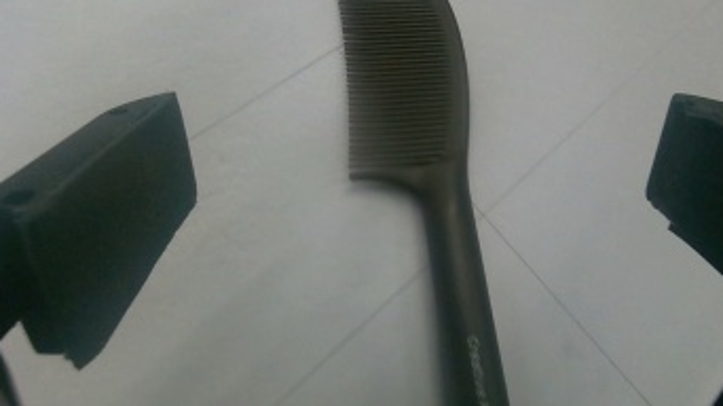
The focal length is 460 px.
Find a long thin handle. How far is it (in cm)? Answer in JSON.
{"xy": [470, 358], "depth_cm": 15.1}
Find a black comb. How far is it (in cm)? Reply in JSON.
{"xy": [409, 85], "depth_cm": 19.5}
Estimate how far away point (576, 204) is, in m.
0.19
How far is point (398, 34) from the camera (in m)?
0.20
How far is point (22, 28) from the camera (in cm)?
17.8
